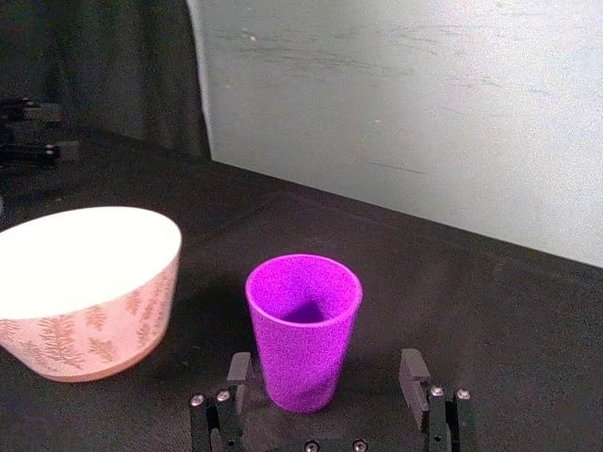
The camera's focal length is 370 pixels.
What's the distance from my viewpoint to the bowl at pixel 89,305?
Estimated at 7.6 inches.
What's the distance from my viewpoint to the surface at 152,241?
Estimated at 11.5 inches.
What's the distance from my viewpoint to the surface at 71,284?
Estimated at 11.4 inches.
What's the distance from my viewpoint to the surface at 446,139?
Estimated at 27.4 inches.
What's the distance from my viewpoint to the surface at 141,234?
Estimated at 11.6 inches.
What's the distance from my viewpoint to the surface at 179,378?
Estimated at 9.9 inches.
